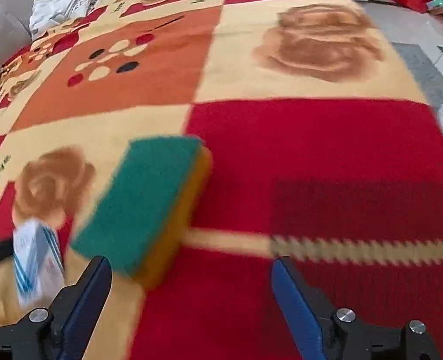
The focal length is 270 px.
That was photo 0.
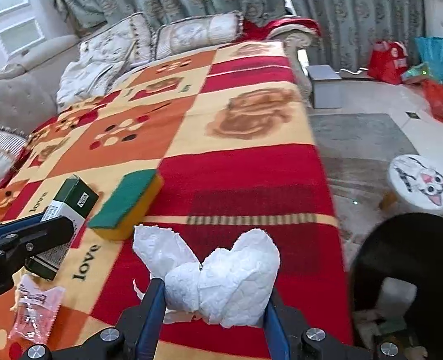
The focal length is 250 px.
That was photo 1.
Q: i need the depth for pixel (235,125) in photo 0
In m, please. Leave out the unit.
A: 0.219
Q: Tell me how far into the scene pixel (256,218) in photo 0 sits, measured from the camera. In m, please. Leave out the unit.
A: 0.170
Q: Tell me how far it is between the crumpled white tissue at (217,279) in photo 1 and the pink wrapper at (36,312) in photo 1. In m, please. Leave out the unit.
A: 0.247
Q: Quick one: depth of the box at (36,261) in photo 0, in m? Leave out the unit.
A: 0.154
